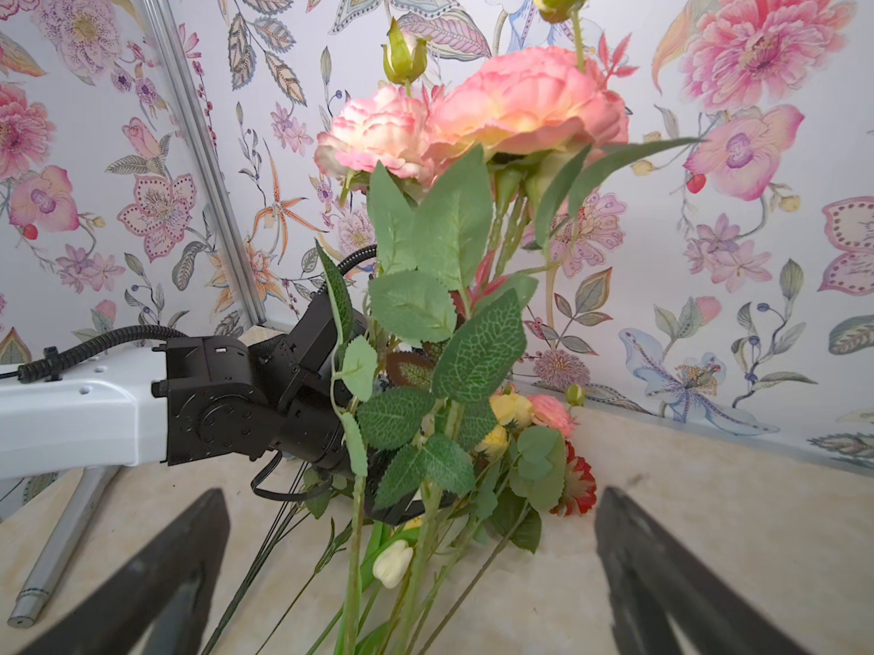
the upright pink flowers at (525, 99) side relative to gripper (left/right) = Right
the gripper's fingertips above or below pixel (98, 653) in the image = Above
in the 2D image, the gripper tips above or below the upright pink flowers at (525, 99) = Below
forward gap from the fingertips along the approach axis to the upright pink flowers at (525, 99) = 4.0 in
